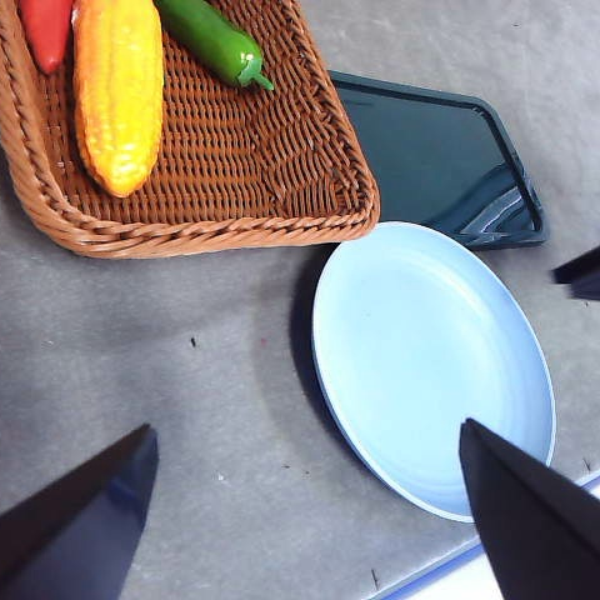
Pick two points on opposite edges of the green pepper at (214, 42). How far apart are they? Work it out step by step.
Actual size ~ 3.1 cm
Endpoints: (200, 60), (231, 23)
Apparent size = sqrt((231 - 200)**2 + (60 - 23)**2) = 48 px
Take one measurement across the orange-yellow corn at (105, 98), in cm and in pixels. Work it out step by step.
Actual size ~ 4.2 cm
Endpoints: (75, 98), (161, 98)
Apparent size = 161 - 75 = 86 px
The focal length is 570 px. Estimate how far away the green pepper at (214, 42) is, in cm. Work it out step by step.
Depth = focal length * actual size / apparent size = 570 * 3.1 / 48 = 36.8 cm
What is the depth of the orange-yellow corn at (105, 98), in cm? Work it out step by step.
Depth = focal length * actual size / apparent size = 570 * 4.2 / 86 = 27.8 cm
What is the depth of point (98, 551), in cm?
9.5
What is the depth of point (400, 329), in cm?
39.5
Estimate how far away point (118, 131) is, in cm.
28.0
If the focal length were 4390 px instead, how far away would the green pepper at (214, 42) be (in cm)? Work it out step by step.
Depth = focal length * actual size / apparent size = 4390 * 3.1 / 48 = 283.5 cm
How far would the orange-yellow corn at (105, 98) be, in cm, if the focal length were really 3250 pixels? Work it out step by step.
Depth = focal length * actual size / apparent size = 3250 * 4.2 / 86 = 158.7 cm
